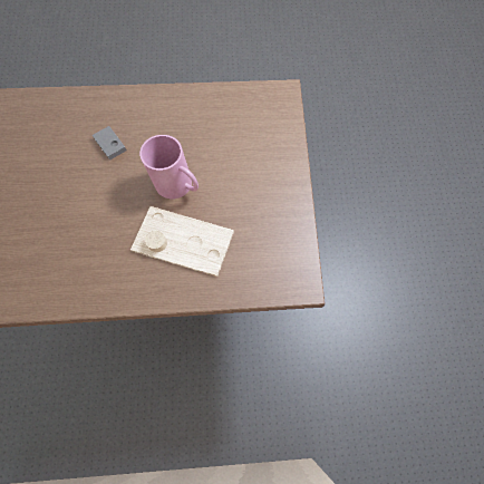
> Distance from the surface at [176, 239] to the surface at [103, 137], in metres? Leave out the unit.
0.30
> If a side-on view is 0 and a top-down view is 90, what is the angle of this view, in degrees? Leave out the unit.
67
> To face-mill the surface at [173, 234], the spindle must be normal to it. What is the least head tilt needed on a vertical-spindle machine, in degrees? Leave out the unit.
1
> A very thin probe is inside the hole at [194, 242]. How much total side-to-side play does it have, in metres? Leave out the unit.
0.03
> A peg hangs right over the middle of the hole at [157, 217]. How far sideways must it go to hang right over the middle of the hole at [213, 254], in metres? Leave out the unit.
0.15
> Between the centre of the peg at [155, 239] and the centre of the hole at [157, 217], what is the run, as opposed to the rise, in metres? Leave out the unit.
0.06
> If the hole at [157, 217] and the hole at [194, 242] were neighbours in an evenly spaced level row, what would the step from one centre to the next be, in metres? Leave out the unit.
0.10
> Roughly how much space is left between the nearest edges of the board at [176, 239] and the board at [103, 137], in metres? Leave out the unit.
0.16
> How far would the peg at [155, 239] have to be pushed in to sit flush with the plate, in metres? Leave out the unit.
0.02
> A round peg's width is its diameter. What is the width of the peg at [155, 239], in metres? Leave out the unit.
0.04
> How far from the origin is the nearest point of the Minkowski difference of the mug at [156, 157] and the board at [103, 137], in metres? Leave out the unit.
0.10
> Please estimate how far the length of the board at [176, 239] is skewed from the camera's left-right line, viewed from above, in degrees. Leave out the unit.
19
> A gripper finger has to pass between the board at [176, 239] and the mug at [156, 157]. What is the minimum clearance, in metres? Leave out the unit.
0.03
